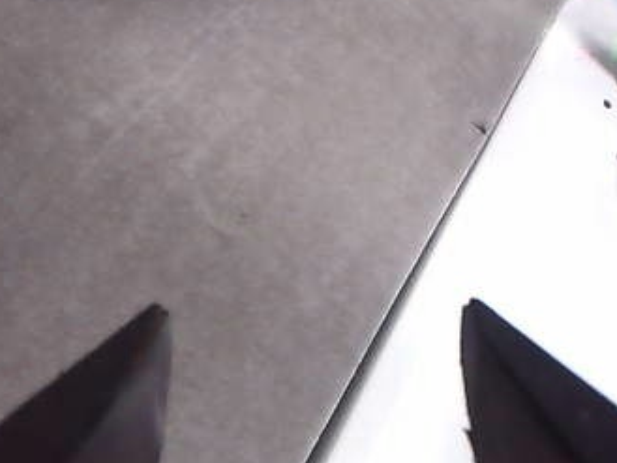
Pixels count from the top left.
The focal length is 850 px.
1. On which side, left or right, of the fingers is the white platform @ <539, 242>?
right
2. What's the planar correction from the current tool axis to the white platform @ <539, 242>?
right 11.5 centimetres, down 14.5 centimetres
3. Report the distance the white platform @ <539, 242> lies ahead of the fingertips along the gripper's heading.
29.2 centimetres
